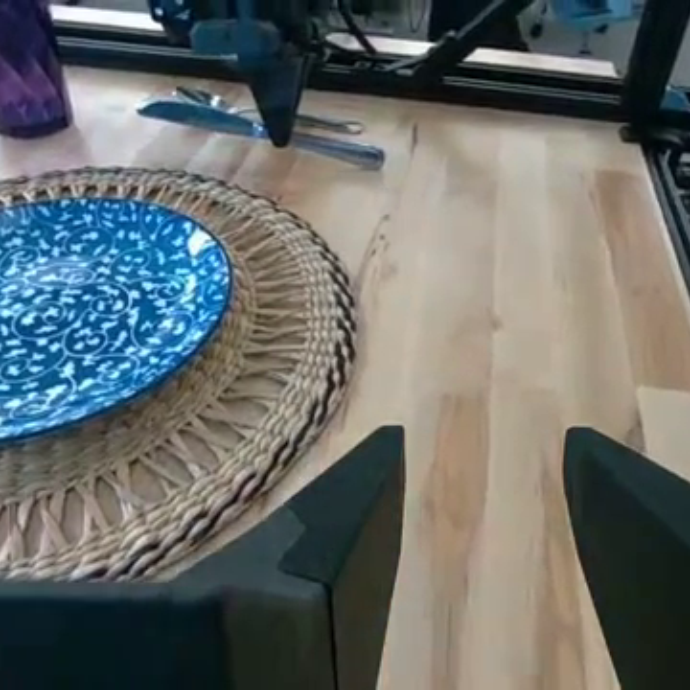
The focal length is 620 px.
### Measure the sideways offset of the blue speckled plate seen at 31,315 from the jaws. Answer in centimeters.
25.2 centimeters left or so.

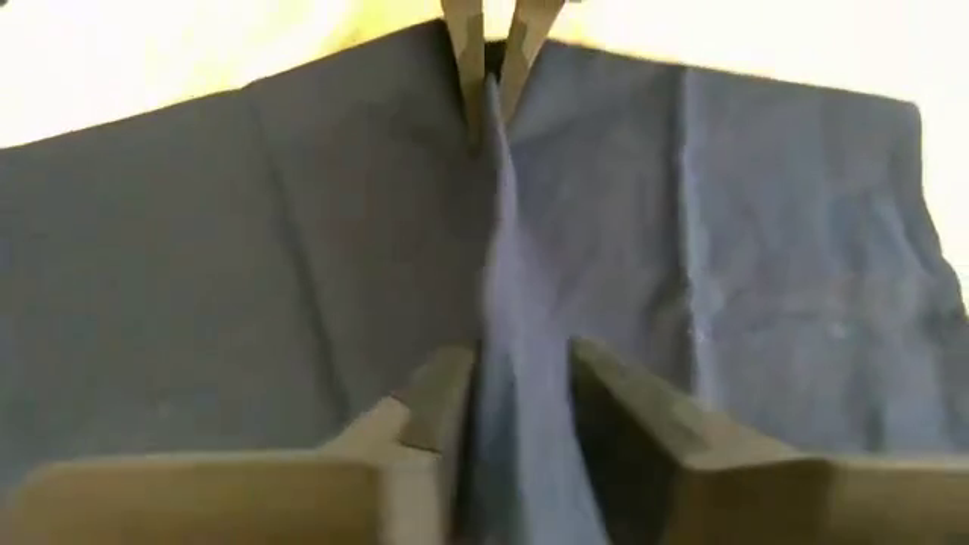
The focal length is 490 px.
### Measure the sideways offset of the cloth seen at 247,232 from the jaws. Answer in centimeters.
10.2 centimeters left or so.

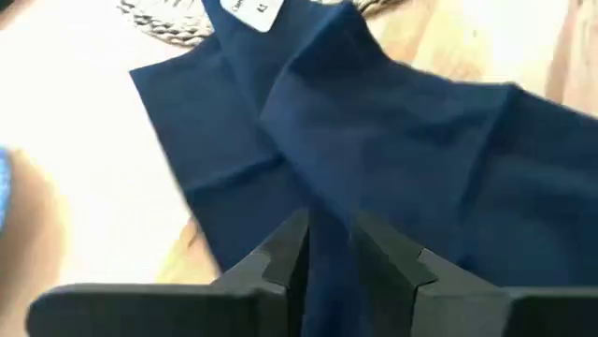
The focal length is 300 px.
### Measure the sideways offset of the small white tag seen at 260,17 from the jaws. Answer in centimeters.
4.1 centimeters left or so.

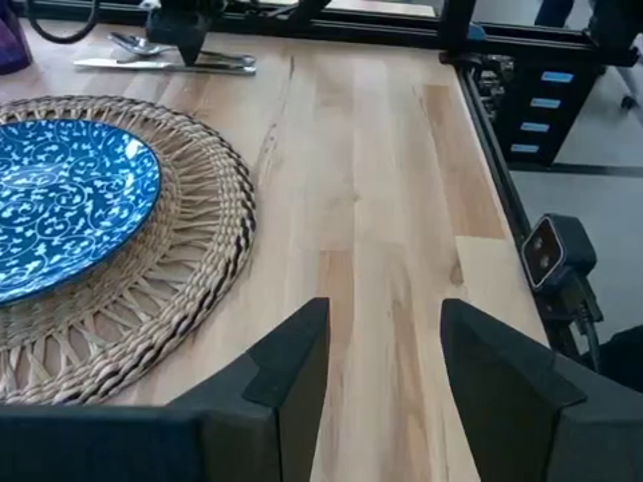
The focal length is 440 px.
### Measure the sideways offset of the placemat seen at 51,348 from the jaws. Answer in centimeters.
20.2 centimeters left or so.

